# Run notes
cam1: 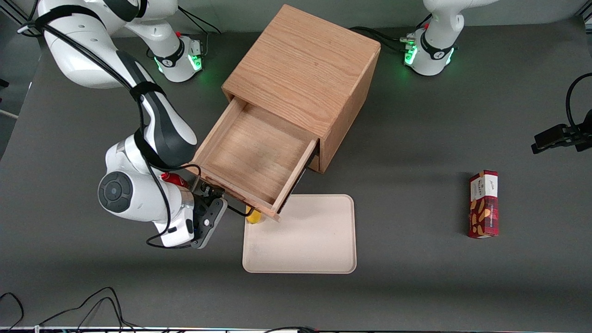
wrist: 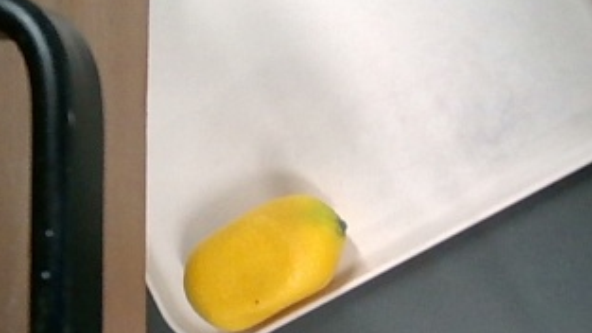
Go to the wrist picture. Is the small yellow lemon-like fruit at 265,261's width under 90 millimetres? yes
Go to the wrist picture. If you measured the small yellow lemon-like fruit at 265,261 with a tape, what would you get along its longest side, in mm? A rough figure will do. around 82 millimetres
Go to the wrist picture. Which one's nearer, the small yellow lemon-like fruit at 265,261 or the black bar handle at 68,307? the black bar handle
